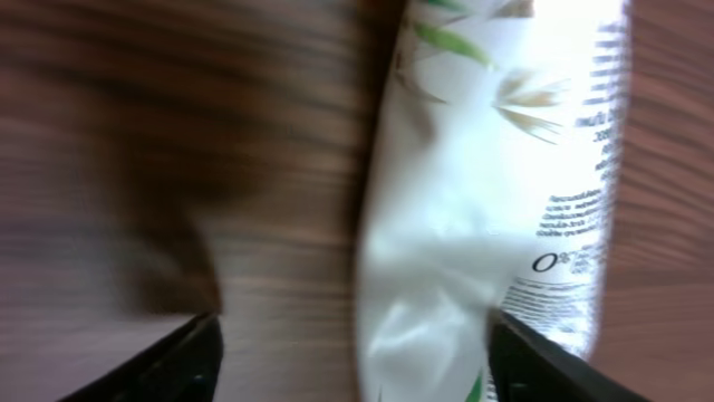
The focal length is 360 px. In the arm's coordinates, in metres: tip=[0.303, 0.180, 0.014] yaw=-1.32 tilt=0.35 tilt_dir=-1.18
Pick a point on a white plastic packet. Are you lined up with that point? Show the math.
White plastic packet: pixel (486, 217)
Going straight down, the gripper lands at: (329, 286)
Error right in the image ≈ 0.046 m
Error up in the image ≈ 0.022 m
Image right, in the arm's axes = (cos(yaw), sin(yaw)) = (cos(-1.32), sin(-1.32)) = (0.248, -0.969)
Image up, in the arm's axes = (-sin(yaw), cos(yaw)) = (0.969, 0.248)
Move = error right * image right + error up * image up = 0.046 * (0.248, -0.969) + 0.022 * (0.969, 0.248) = (0.033, -0.039) m
New position = tip + move = (0.303, 0.180) + (0.033, -0.039) = (0.336, 0.141) m
Length of the move = sqrt(0.033^2 + (-0.039)^2) = 0.051 m
Lined up (within 0.02 m)? 0.051 >= 0.02, so no
